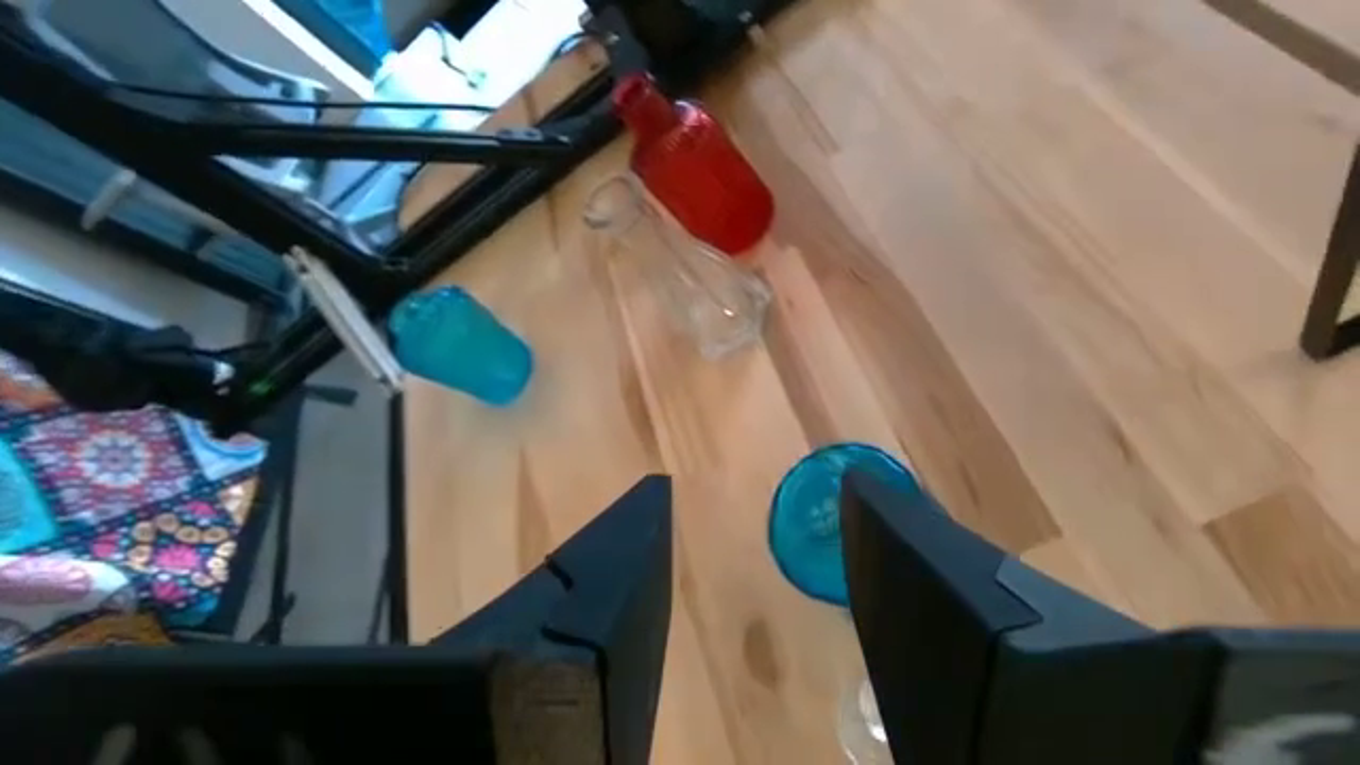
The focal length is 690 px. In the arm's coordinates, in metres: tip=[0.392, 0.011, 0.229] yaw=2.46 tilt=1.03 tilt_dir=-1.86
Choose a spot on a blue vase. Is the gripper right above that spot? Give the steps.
Blue vase: pixel (455, 347)
Going straight down, the gripper lands at: (1032, 689)
Error right in the picture ≈ -0.306 m
Error up in the picture ≈ 0.231 m
Picture right, in the arm's axes = (cos(yaw), sin(yaw)) = (cos(2.46), sin(2.46)) = (-0.777, 0.630)
Picture up, in the arm's axes = (-sin(yaw), cos(yaw)) = (-0.630, -0.777)
Move = error right × picture right + error up × picture up = -0.306 × (-0.777, 0.630) + 0.231 × (-0.630, -0.777) = (0.092, -0.372) m
Target = tip + move = (0.392, 0.011) + (0.092, -0.372) = (0.484, -0.361) m
Distance to move = √(0.092² + (-0.372)²) = 0.383 m
Lined up (within 0.02 m)? 0.383 ≥ 0.02, so no
